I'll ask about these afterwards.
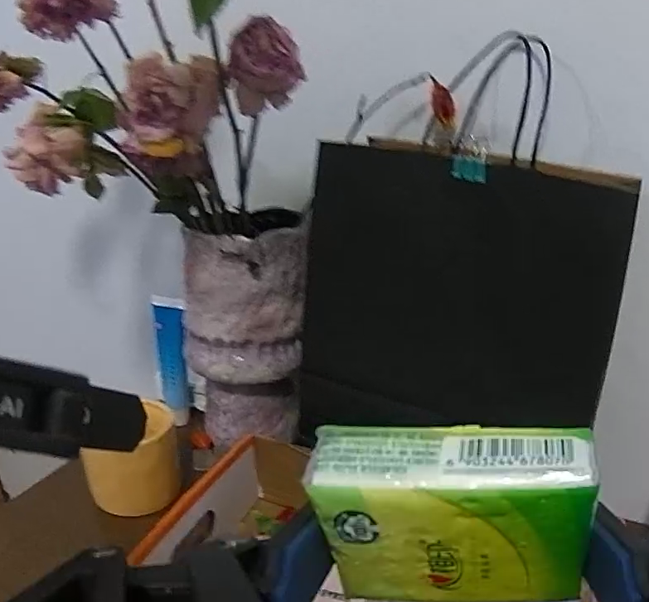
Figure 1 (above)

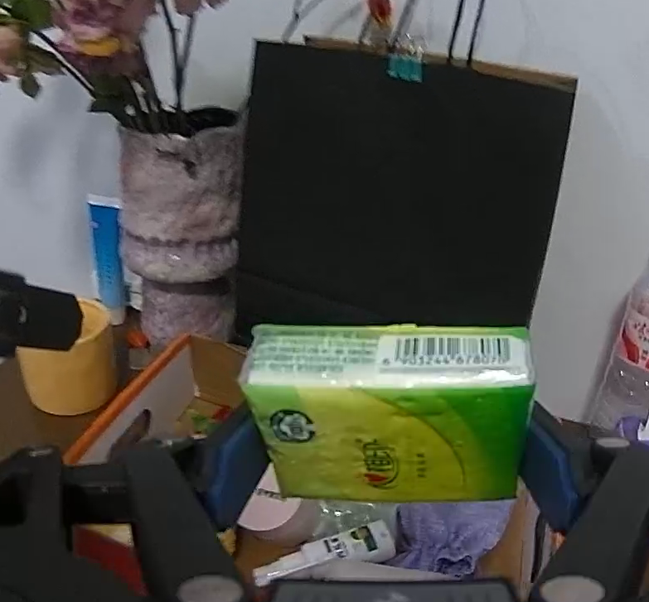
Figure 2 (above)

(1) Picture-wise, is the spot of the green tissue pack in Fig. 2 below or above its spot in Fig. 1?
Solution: above
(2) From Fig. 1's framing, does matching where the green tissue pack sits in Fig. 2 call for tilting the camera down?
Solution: yes
